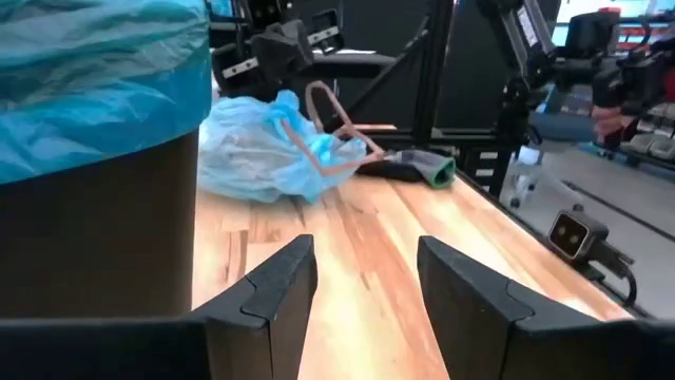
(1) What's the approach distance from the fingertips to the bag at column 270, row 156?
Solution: Still 0.352 m.
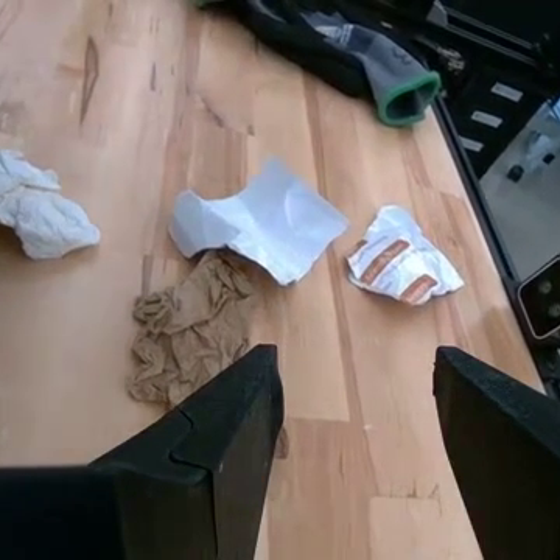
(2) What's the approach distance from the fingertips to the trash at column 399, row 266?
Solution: Still 0.196 m.
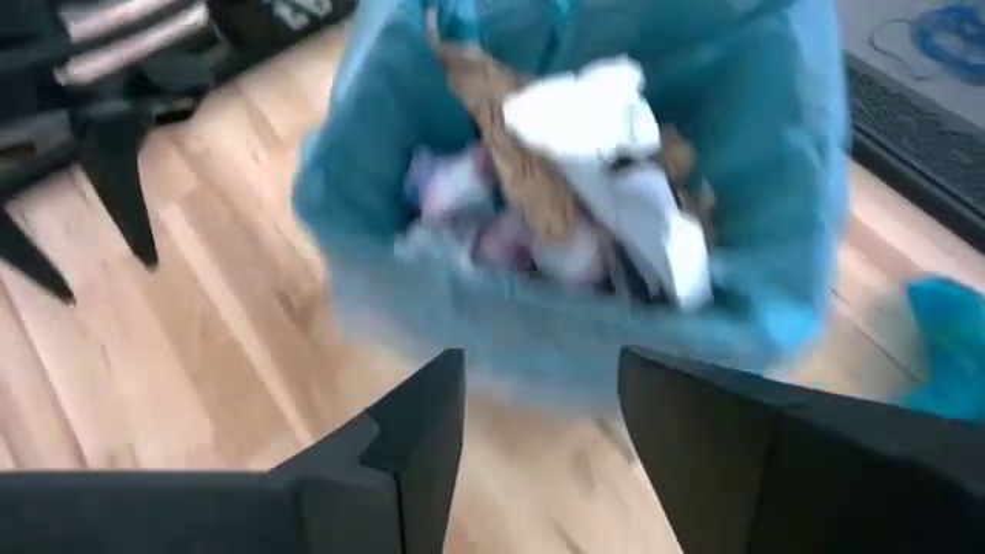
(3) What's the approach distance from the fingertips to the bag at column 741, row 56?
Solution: Still 0.163 m.
